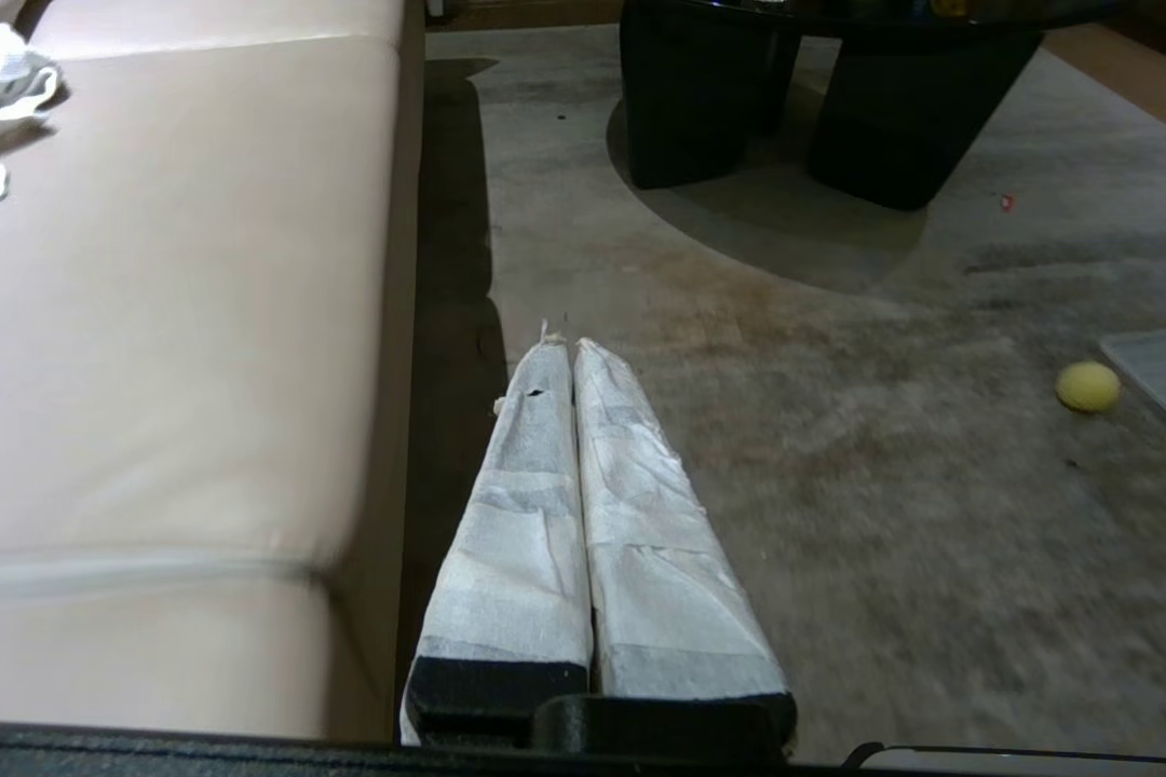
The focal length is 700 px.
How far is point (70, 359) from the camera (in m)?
0.464
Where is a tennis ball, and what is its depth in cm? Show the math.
Position in the image: (1088, 384)
Edges: (1088, 360), (1088, 413)
Span in the image = 413 - 360 = 53 px
True span ≈ 7.2 cm
Distance from the camera = focal length · true span / span in the image = 700 · 7.2 / 53 = 95.1 cm
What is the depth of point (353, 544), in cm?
39.5
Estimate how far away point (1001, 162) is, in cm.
141.8
